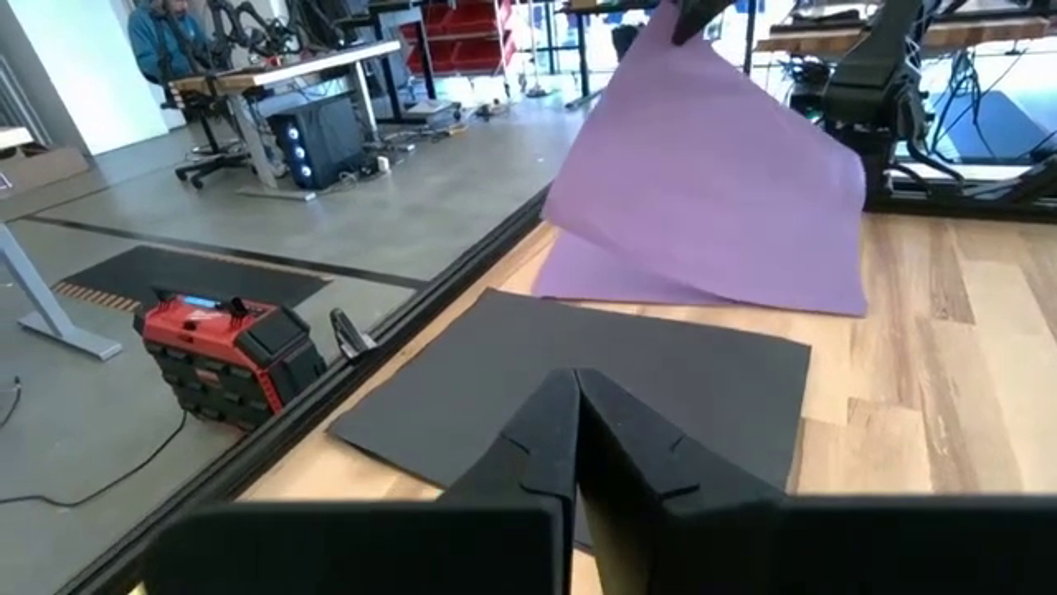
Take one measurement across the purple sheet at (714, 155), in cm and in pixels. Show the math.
True size ≈ 28.1 cm
Edges: (572, 147), (859, 164)
Size in the image = √((859 − 572)² + (164 − 147)²) = 288 px
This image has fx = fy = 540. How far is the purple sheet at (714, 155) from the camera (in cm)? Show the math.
Distance = focal length × true size / size in the image = 540 × 28.1 / 288 = 52.7 cm
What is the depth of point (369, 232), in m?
2.766
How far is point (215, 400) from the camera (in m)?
1.485
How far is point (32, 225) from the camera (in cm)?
359.0
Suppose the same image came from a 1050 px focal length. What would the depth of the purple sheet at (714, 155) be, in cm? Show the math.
Distance = focal length × true size / size in the image = 1050 × 28.1 / 288 = 102.4 cm
